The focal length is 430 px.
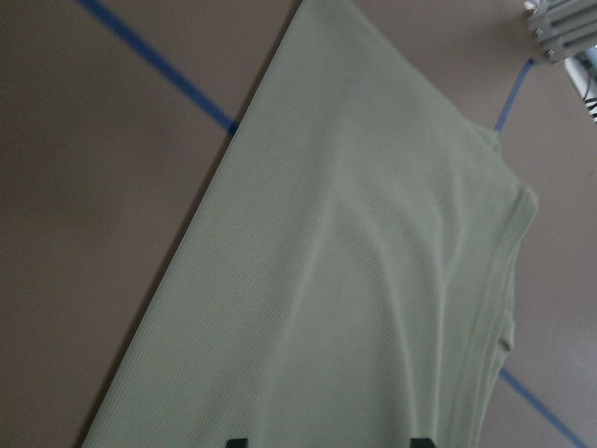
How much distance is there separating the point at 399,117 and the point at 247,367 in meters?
0.26

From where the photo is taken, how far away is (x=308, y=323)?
1.100 ft

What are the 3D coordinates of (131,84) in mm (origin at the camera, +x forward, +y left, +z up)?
(277, 107, 91)

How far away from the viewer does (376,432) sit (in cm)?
36.4

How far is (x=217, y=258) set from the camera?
0.30 m

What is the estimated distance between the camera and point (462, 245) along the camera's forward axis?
0.45 meters

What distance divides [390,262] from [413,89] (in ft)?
0.57

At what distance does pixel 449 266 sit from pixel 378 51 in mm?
218

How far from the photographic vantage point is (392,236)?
39.1 centimetres

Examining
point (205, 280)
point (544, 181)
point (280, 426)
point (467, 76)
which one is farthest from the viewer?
point (544, 181)

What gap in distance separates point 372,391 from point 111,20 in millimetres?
337

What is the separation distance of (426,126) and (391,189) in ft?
0.28

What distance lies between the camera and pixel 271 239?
1.058 feet

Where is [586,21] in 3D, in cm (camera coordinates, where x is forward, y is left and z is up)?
(45.6, -30.5, 21.7)

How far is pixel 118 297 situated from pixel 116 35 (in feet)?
0.54

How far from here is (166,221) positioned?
0.28 m

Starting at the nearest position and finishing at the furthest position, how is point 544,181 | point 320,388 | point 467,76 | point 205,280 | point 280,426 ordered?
point 205,280 < point 280,426 < point 320,388 < point 467,76 < point 544,181

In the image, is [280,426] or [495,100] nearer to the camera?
[280,426]

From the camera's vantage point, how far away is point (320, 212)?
0.35 meters

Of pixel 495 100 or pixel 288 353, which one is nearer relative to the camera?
pixel 288 353

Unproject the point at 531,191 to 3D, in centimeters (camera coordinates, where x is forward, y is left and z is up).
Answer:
(52.9, -28.3, 4.2)

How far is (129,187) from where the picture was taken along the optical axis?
270mm

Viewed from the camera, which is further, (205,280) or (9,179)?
(205,280)
